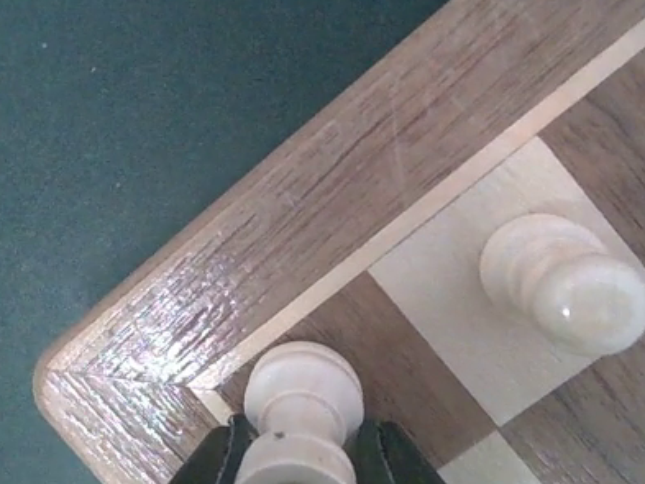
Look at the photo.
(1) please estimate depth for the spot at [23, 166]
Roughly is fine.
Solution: 0.12 m.
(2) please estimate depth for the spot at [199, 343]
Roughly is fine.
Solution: 0.10 m.
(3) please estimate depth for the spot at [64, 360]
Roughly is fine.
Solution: 0.10 m.
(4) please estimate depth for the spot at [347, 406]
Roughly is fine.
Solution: 0.09 m.
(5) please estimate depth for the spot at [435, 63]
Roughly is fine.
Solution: 0.09 m.
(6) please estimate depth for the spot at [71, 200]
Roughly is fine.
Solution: 0.12 m.
